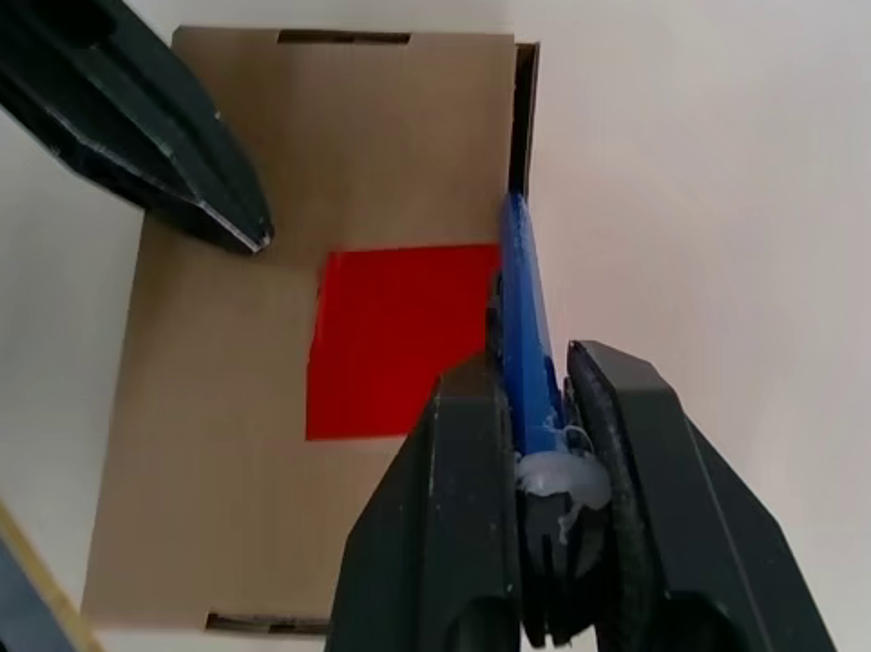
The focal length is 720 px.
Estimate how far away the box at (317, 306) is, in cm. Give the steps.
True size ~ 13.1 cm
Opposite edges: (264, 630), (363, 34)
Size in the image = sqrt((363 - 264)**2 + (630 - 34)**2) = 604 px
Depth = focal length * true size / size in the image = 720 * 13.1 / 604 = 15.6 cm
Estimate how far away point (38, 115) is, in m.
0.134
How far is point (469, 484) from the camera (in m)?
0.064
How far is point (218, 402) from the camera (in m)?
0.143
